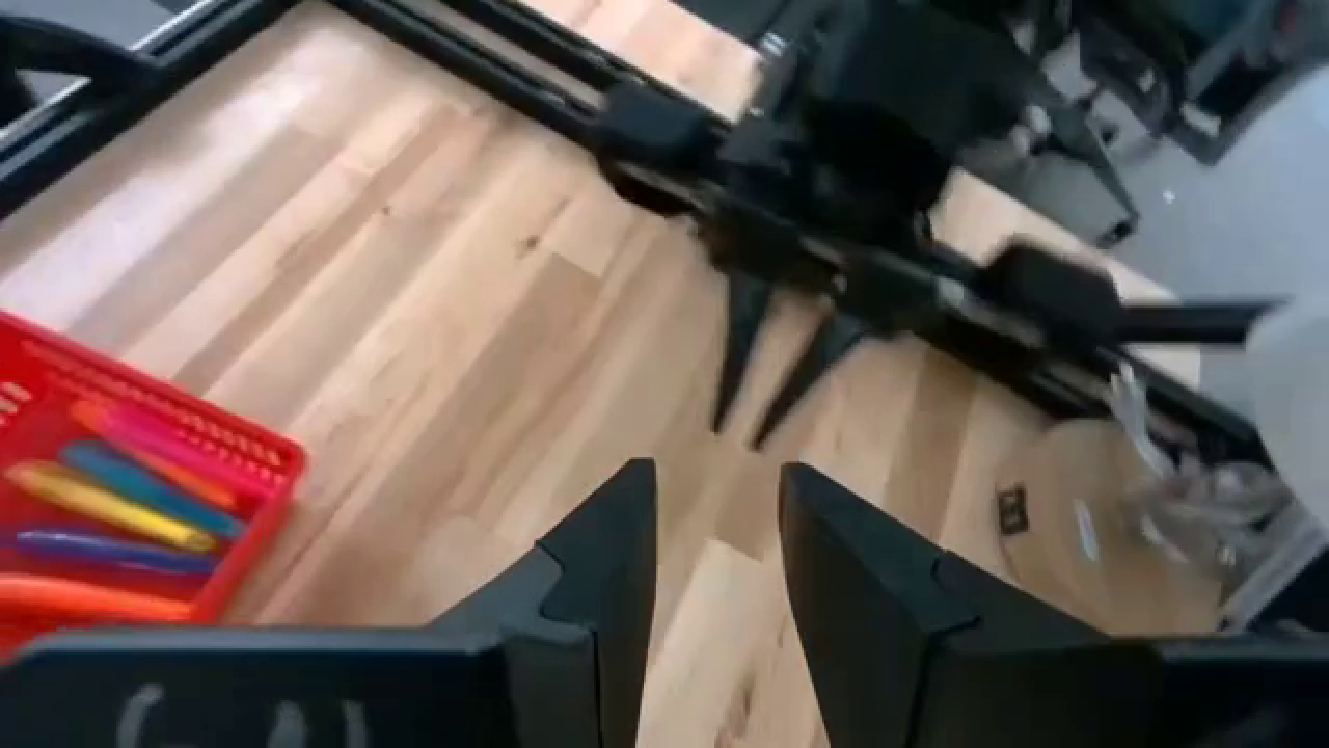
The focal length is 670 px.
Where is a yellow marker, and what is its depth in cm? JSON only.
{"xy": [44, 478], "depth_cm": 29.6}
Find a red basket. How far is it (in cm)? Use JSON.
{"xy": [57, 375], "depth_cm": 30.0}
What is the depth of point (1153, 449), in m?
0.430
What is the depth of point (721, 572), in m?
0.372
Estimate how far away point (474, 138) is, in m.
0.452
